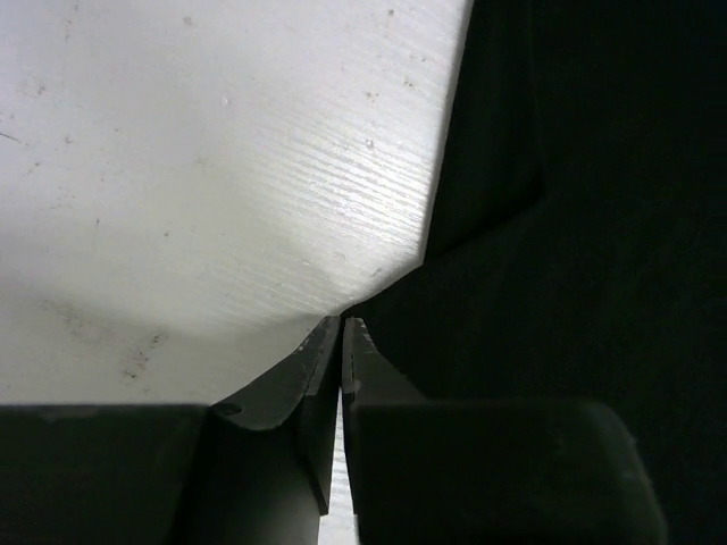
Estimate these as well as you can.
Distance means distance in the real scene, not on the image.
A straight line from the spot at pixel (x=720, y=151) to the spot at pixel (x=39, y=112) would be 11 inches long.
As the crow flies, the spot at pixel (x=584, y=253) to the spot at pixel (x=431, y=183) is 3 inches.
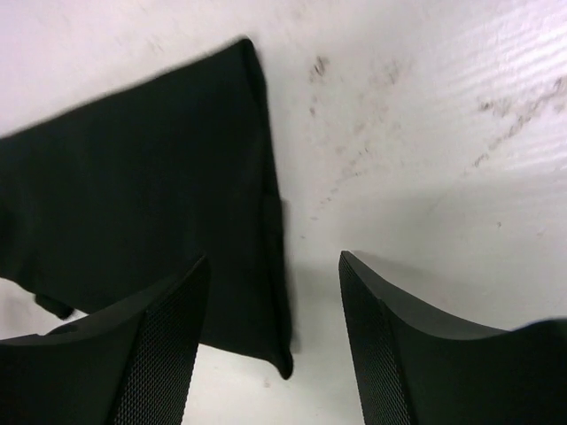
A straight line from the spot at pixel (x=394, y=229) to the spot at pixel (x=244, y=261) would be 3 inches long.
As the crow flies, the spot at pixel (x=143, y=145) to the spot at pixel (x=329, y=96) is 5 inches.
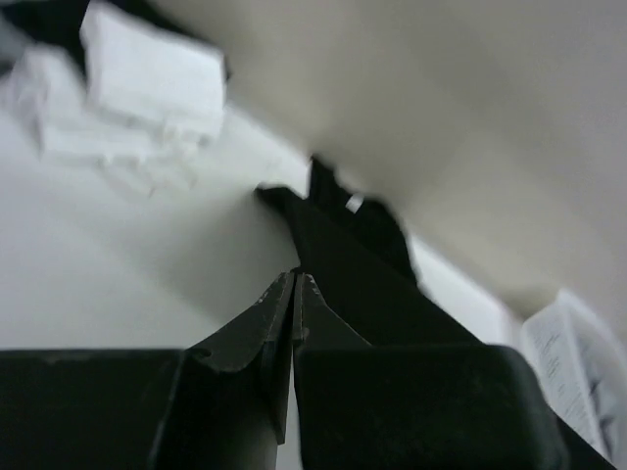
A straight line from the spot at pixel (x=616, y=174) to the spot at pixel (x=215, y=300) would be 23 inches long.
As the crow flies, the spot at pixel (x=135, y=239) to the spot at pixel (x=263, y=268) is 6 inches.
